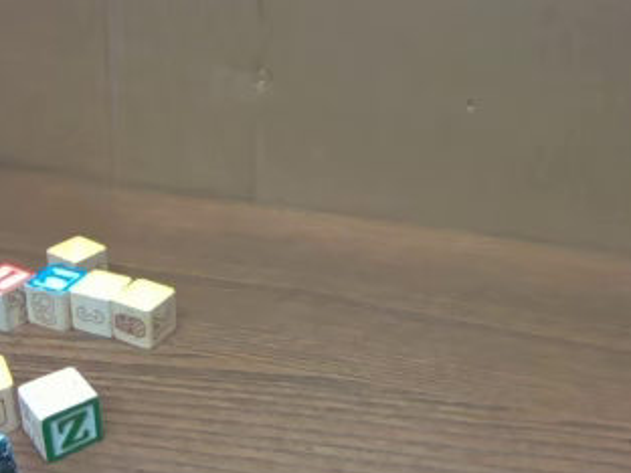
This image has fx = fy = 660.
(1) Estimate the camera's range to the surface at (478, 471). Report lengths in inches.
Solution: Approx. 13.7 inches
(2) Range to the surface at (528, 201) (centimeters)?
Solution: Approx. 60.0 centimeters
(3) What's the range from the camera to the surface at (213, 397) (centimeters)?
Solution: Approx. 38.7 centimeters
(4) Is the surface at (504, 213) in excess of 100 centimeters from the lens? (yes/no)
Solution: No
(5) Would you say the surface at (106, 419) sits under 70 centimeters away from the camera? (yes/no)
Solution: Yes
